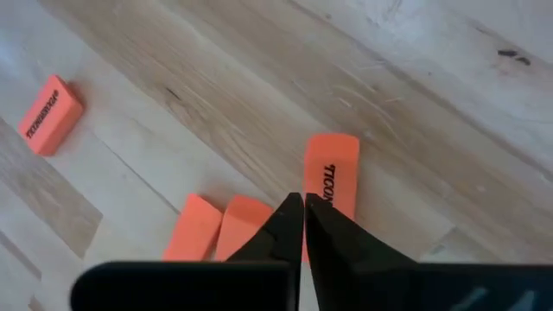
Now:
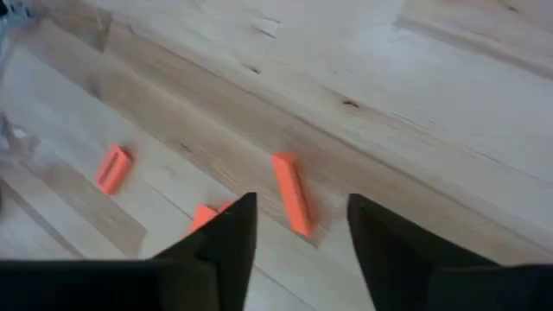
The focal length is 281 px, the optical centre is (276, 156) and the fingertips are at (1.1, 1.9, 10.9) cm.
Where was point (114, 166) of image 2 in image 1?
[52, 111]
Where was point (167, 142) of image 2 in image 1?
[143, 84]
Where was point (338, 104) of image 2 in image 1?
[488, 55]
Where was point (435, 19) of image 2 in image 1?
out of view
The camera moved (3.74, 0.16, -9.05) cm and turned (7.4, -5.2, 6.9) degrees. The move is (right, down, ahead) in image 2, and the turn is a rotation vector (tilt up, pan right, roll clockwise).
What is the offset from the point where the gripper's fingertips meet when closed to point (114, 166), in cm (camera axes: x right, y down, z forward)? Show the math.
Match in image 1: (52, 111)
Lens distortion: small
With the camera's turn undone = (52, 111) rotated by (-7.4, 5.2, -6.9) degrees = (91, 173)
Parallax in x = 91 - 114 = -23 px
Pixels from centre = 91 - 276 = -185 px
Depth = (focal length · move right - pixels from centre · move ahead) / parallax = (281 · 3.74 - (-185) · (-9.05)) / (-23) = (1050.94 - 1674.25) / (-23) = -623.31 / (-23) = 27.1 cm
Right of the camera = (x - centre x) · depth / focal length = (114 - 276) · 27.1 / 281 = -15.6 cm
Down from the camera = (y - centre y) · depth / focal length = (166 - 156) · 27.1 / 281 = 1.0 cm
Offset = (right, down, depth) - fingertips = (-15.6, 1.0, 27.1) - (1.1, 1.9, 10.9) = (-16.7, -0.9, 16.2) cm
Would the fingertips close on that exact spot? no
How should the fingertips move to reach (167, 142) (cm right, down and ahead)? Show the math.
Match in image 1: (143, 84)
Lens distortion: small
With the camera's turn undone = (143, 84) rotated by (-7.4, 5.2, -6.9) degrees = (170, 137)
Parallax in y = 137 - 142 = -5 px, too small to triangulate
Depth by eye ≈ 24.8 cm
Right of the camera = (x - centre x) · depth / focal length = (167 - 276) · 24.8 / 281 = -9.6 cm
Down from the camera = (y - centre y) · depth / focal length = (142 - 156) · 24.8 / 281 = -1.2 cm
Offset = (right, down, depth) - fingertips = (-9.6, -1.2, 24.8) - (1.1, 1.9, 10.9) = (-10.7, -3.1, 13.9) cm
Would the fingertips close on that exact spot? no
